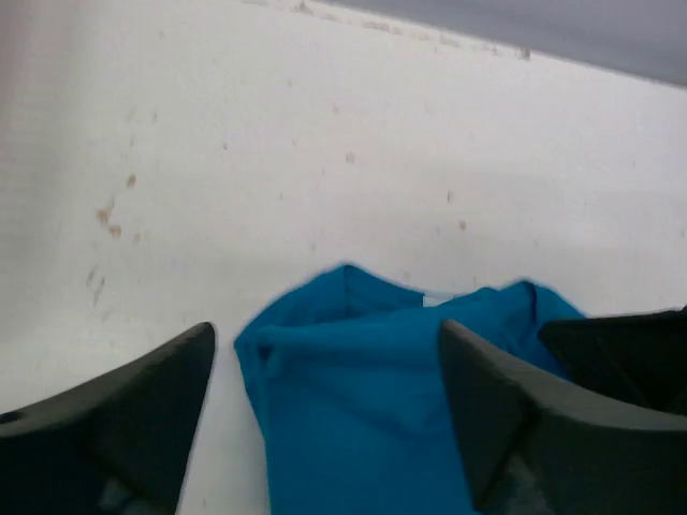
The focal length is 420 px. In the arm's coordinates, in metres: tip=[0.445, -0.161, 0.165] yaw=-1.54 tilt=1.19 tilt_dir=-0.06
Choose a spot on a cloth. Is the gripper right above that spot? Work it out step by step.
Cloth: at (339, 359)
Spot straight below the gripper: (289, 361)
Offset right in the image: about 0.031 m
Offset up in the image: about 0.003 m
Image right, in the arm's axes = (cos(yaw), sin(yaw)) = (cos(-1.54), sin(-1.54)) = (0.031, -1.000)
Image up, in the arm's axes = (-sin(yaw), cos(yaw)) = (1.000, 0.031)
Move = offset right * image right + offset up * image up = 0.031 * (0.031, -1.000) + 0.003 * (1.000, 0.031) = (0.004, -0.031) m
New position = tip + move = (0.445, -0.161) + (0.004, -0.031) = (0.449, -0.192) m
Distance to move = sqrt(0.004^2 + (-0.031)^2) = 0.031 m
Lined up (within 0.02 m)? 0.031 >= 0.02, so no
